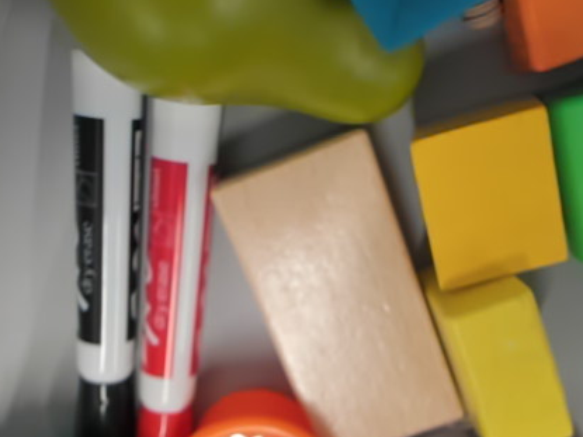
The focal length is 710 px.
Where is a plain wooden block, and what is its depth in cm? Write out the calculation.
Location: (309, 222)
Opposite edges: (270, 327), (414, 272)
Span in pixels = √((414 - 270)² + (327 - 272)²) = 154 px
Actual span ≈ 4.3 cm
Distance from the camera = focal length × actual span / span in pixels = 710 × 4.3 / 154 = 19.8 cm
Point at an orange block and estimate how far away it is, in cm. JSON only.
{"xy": [569, 11], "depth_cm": 17.7}
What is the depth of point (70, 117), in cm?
20.3
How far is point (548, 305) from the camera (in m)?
0.224
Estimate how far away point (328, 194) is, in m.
0.190
